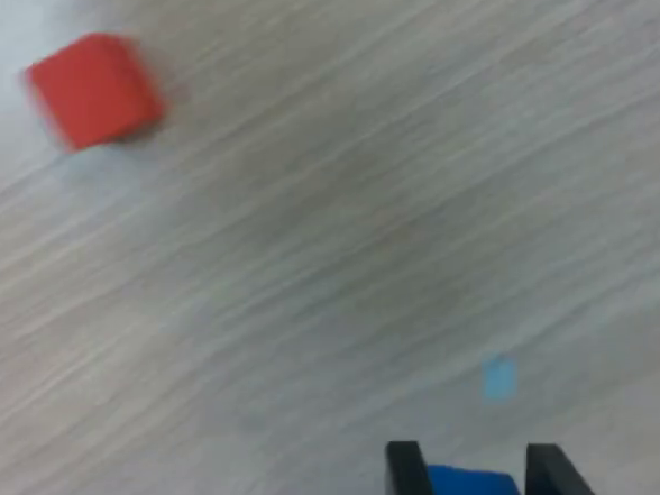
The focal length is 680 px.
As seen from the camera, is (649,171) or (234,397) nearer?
(649,171)

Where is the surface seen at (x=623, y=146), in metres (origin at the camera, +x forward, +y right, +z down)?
(0.212, 0.090, -0.031)

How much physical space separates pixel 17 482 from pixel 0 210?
0.101 meters

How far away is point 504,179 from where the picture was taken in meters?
0.216

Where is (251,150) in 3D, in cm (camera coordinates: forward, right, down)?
(21.7, -2.5, -3.1)

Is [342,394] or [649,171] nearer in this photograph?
[649,171]

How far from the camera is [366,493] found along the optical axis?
24.9cm

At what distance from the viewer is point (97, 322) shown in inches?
9.24

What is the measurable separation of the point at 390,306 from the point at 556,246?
5.7 cm

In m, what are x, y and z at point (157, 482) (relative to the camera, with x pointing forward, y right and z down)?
(0.251, -0.062, 0.085)

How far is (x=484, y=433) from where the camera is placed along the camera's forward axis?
24.1 cm

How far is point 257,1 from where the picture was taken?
0.670ft

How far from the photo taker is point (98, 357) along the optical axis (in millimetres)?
238

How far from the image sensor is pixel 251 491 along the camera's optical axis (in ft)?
0.821

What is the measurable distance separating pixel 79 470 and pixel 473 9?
20.6cm

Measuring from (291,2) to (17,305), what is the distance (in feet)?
0.442

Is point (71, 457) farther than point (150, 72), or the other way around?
point (71, 457)

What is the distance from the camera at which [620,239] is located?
0.721ft

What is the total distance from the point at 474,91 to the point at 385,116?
0.091ft

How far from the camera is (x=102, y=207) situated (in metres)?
0.224
